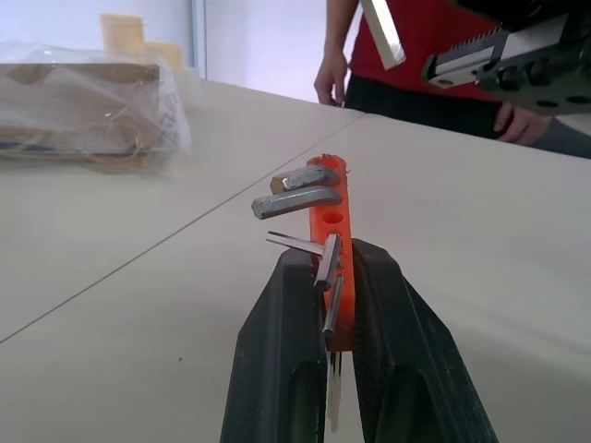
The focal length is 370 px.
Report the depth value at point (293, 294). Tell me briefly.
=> Close to 67 millimetres.
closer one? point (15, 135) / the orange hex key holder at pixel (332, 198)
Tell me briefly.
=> The orange hex key holder at pixel (332, 198) is closest.
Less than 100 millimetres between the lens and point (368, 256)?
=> Yes
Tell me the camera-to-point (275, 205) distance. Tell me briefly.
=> Approximately 79 millimetres.
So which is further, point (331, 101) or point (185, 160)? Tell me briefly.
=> point (331, 101)
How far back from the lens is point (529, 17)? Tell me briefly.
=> Depth: 93 millimetres.
